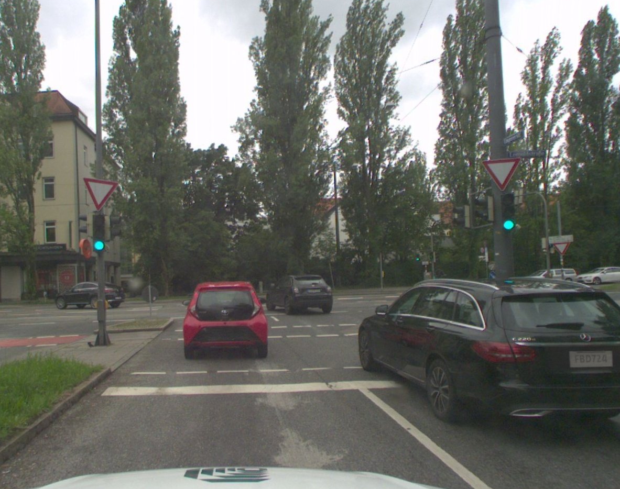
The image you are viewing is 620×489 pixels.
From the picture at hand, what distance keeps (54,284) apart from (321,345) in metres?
45.7

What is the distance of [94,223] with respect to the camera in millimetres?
53611

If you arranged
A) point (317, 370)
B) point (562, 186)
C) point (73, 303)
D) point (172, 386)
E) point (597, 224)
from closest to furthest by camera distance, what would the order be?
point (172, 386) → point (317, 370) → point (73, 303) → point (597, 224) → point (562, 186)

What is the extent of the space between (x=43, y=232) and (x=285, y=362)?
45.8 meters

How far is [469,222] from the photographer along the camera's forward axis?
14.4 metres

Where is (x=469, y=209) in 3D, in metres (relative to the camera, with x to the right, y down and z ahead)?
(3.99, -0.88, 14.39)

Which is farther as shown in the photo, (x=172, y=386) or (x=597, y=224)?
(x=597, y=224)

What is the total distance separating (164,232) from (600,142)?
140ft

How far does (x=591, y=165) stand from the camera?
55.0 meters

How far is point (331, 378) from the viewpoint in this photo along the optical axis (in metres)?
7.61

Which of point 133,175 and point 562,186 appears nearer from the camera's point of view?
point 133,175

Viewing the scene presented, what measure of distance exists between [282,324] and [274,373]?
26.4 ft

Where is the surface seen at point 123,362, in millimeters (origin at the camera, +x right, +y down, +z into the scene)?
(-3398, 2100, 8649)

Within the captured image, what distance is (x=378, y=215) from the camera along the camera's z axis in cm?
5137

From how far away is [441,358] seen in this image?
5748 mm

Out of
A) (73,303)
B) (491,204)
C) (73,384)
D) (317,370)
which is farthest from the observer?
(491,204)

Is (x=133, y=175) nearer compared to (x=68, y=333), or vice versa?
(x=68, y=333)

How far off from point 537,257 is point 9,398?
58399mm

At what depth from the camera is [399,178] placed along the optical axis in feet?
161

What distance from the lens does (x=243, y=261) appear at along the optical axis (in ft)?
163

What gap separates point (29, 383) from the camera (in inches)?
204

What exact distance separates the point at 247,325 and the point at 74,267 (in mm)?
43565

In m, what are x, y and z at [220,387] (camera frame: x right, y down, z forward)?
(-1.28, 1.98, 6.92)
